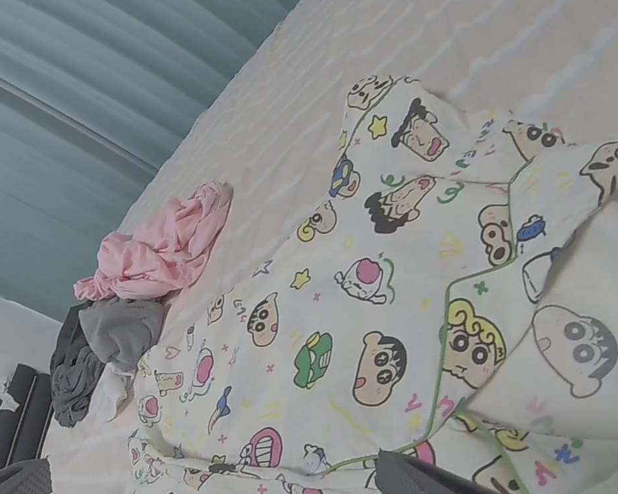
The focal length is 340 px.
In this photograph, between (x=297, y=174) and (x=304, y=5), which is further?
(x=304, y=5)

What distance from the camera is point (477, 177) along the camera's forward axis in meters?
0.241

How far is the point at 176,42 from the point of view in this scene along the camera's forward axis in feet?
4.187

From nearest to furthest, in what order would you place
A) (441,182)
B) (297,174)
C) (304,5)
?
(441,182), (297,174), (304,5)

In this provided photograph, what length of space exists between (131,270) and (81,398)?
1.219ft

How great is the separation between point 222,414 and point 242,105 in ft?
2.511

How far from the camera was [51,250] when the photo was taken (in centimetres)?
171.9

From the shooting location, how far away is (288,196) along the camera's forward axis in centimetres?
43.2

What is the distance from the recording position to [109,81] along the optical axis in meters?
1.291

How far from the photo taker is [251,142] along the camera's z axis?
2.106 feet

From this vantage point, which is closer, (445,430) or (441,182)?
(445,430)

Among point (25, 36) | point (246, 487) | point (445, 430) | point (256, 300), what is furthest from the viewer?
point (25, 36)

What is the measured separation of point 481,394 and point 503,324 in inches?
1.56

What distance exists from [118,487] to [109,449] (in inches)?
3.86

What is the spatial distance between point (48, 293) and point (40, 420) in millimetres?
917

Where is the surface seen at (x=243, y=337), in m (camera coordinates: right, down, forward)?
(-0.064, 0.091, 0.335)

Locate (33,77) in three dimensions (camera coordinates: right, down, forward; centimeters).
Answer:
(-117.5, -83.6, 115.6)

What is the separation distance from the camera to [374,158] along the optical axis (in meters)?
0.319

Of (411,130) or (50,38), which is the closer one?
(411,130)

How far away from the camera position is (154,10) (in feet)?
3.850

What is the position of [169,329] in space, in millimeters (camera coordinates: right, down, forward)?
(-214, 129, 493)

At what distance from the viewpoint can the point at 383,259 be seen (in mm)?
265

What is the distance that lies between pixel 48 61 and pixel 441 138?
5.491 feet
